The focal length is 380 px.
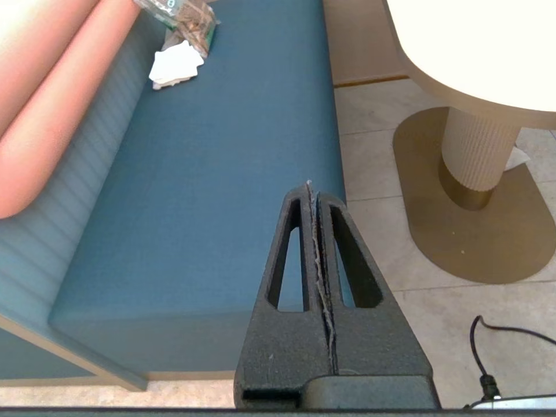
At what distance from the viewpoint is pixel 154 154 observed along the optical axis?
91.8 cm

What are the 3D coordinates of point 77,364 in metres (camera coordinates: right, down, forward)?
(-0.455, 0.355, 0.848)

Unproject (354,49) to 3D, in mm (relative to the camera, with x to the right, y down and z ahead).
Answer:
(309, -640, 1526)

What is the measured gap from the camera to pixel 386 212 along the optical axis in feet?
3.642

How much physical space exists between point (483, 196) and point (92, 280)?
1001 millimetres

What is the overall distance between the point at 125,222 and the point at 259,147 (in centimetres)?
33.3

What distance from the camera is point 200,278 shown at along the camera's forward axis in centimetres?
68.1

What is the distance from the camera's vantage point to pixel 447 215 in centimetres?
106.0

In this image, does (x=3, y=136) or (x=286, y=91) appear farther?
(x=286, y=91)

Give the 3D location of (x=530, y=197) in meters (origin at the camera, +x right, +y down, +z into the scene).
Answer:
(0.704, -0.030, 1.048)

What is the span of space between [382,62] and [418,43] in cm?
120.4

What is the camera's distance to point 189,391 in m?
0.948

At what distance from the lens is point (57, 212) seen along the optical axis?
2.485ft

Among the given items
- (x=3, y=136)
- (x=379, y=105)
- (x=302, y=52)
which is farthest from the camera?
(x=379, y=105)

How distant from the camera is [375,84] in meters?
1.482

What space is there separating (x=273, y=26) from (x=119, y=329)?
96.8 cm

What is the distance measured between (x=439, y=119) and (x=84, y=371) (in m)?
1.316

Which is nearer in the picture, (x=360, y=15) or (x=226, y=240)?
(x=226, y=240)

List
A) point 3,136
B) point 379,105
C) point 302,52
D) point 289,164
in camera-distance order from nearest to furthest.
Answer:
point 3,136 < point 289,164 < point 302,52 < point 379,105

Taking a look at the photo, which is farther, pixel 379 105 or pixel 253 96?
pixel 379 105

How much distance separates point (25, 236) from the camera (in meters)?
0.685

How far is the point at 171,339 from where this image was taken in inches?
29.39

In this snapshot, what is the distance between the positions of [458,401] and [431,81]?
72.2cm
